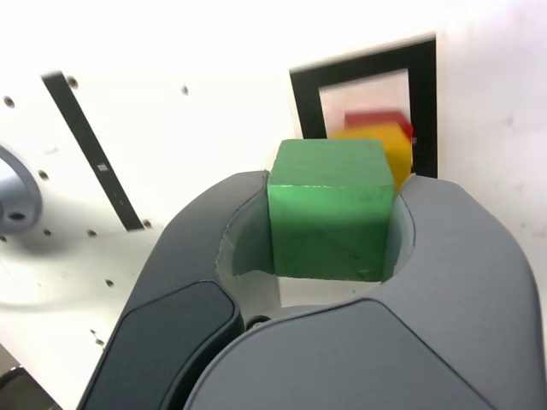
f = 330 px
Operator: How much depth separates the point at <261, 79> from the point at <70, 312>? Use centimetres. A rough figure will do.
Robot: 17cm
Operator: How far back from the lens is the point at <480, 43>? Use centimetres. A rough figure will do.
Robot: 21cm
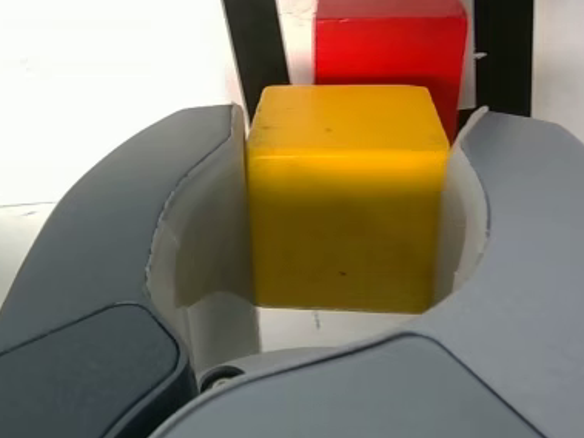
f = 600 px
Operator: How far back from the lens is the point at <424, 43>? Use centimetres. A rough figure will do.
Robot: 16cm
